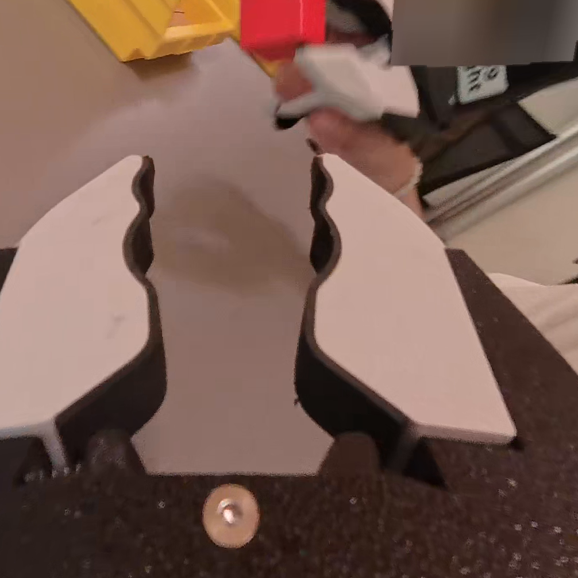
Give me the range from the camera to the point at x=416, y=535.
[A] 25.8 centimetres
[B] 55.5 centimetres
[C] 5.5 centimetres
[D] 12.0 centimetres
C
Pick the nearer of the point at x=485, y=335 and the point at x=215, y=130.
[A] the point at x=485, y=335
[B] the point at x=215, y=130
A
depth from camera for the point at x=288, y=91
[A] 12.8 centimetres
[B] 26.9 centimetres
[C] 56.5 centimetres
B
What's the depth of the point at x=467, y=513 in this frame?
[A] 5.8 centimetres
[B] 2.7 centimetres
[C] 12.4 centimetres
A
How much distance lies between the point at x=467, y=513 and the point at x=17, y=226, point to point?
[A] 8.6 centimetres
[B] 4.9 centimetres
[C] 26.4 centimetres
[D] 15.1 centimetres
C
Is the point at x=17, y=226 in excess of 10 centimetres from the lens?
[A] Yes
[B] No
A
How distant is the point at x=288, y=91 from the point at x=215, y=130?
[A] 6.2 centimetres
[B] 45.4 centimetres
[C] 12.0 centimetres
[D] 23.4 centimetres
D
